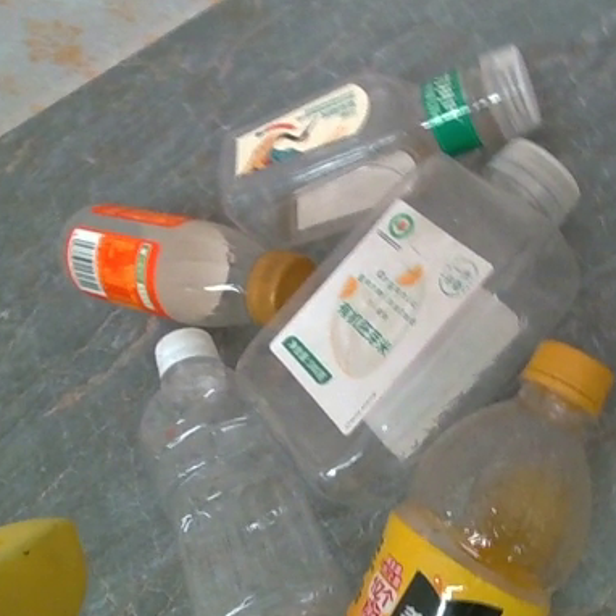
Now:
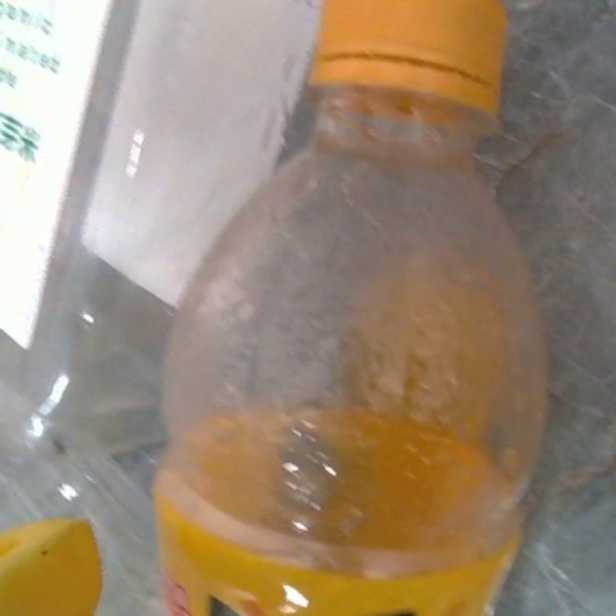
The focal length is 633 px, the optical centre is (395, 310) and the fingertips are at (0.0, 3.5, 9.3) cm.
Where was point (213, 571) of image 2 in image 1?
[425, 559]
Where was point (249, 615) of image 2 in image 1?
[434, 584]
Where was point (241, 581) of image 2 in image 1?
[437, 567]
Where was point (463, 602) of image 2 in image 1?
out of view
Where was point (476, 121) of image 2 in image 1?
[587, 416]
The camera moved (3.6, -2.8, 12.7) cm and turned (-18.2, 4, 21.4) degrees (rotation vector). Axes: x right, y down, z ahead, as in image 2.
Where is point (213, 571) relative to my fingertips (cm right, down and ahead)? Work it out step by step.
In image 1: (425, 559)
Lens distortion: small
Corrected for the turn = (425, 559) rotated by (18.2, -4, -21.4) degrees = (428, 332)
Shift in y = 332 - 571 = -239 px
Pixels from centre = 332 - 310 = 22 px
Depth = (focal length * move down - pixels from centre * move ahead) / shift = (633 * (-2.8) - 22 * 12.7) / (-239) = (-1772.4 - 279.4) / (-239) = -2051.8 / (-239) = 8.6 cm
Right of the camera = (x - centre x) * depth / focal length = (213 - 395) * 8.6 / 633 = -2.5 cm
Down from the camera = (y - centre y) * depth / focal length = (571 - 310) * 8.6 / 633 = 3.5 cm
Offset = (right, down, depth) - fingertips = (-2.5, 3.5, 8.6) - (0.0, 3.5, 9.3) = (-2.5, 0.0, -0.7) cm
Would the fingertips close on that exact spot? maybe
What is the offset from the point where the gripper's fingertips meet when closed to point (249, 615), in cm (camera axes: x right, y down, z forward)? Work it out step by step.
In image 1: (434, 584)
Lens distortion: small
Corrected for the turn = (434, 584) rotated by (18.2, -4, -21.4) degrees = (443, 349)
Shift in y = 349 - 615 = -266 px
Pixels from centre = 349 - 310 = 39 px
Depth = (focal length * move down - pixels from centre * move ahead) / shift = (633 * (-2.8) - 39 * 12.7) / (-266) = (-1772.4 - 495.3) / (-266) = -2267.7 / (-266) = 8.5 cm
Right of the camera = (x - centre x) * depth / focal length = (249 - 395) * 8.5 / 633 = -2.0 cm
Down from the camera = (y - centre y) * depth / focal length = (615 - 310) * 8.5 / 633 = 4.1 cm
Offset = (right, down, depth) - fingertips = (-2.0, 4.1, 8.5) - (0.0, 3.5, 9.3) = (-2.0, 0.6, -0.8) cm
Would the fingertips close on that exact spot? maybe
